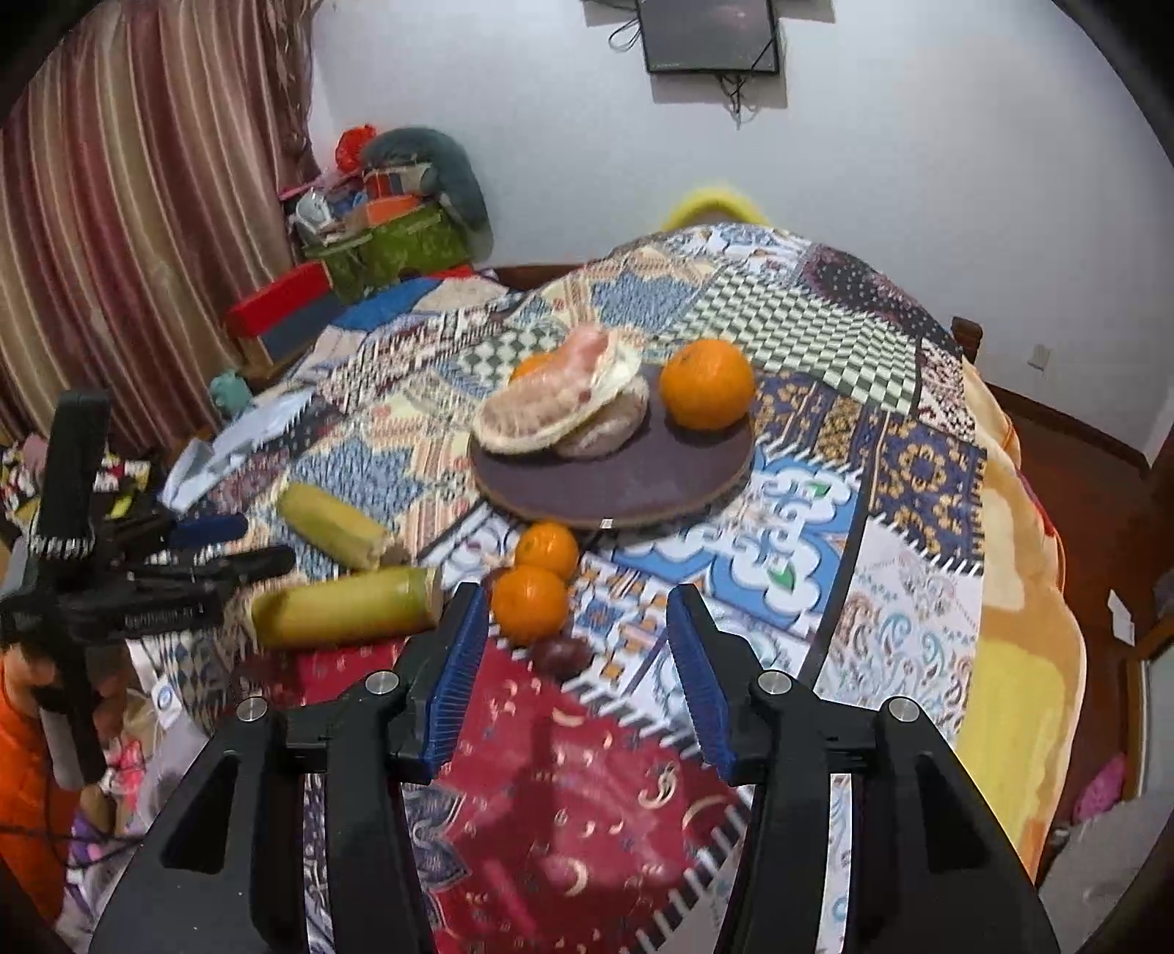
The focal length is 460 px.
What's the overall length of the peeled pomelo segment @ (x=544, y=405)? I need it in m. ~0.113 metres.
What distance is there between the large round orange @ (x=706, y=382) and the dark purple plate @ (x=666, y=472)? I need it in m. ~0.063 metres.
